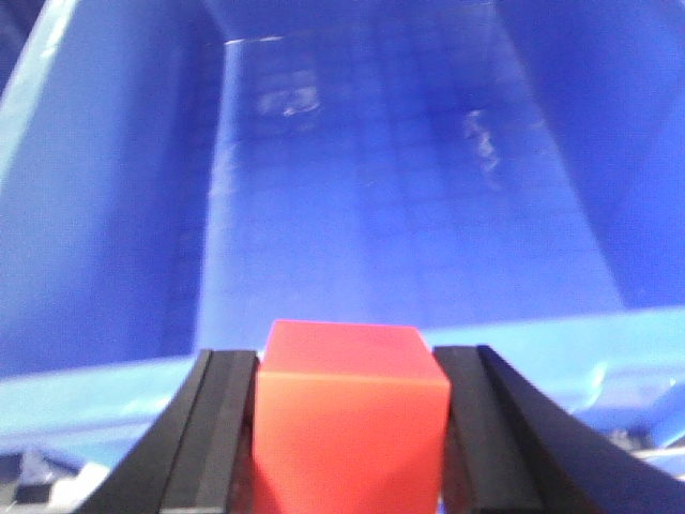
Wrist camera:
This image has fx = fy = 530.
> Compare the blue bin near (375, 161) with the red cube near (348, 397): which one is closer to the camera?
The red cube.
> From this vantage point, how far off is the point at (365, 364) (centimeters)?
That's 9.4 cm.
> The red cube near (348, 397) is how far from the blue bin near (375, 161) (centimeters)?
That's roughly 37.3 cm.
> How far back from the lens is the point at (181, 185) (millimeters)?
449 mm from the camera.
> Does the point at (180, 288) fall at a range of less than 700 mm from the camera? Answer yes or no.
yes
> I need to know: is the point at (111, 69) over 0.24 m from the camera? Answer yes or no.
yes
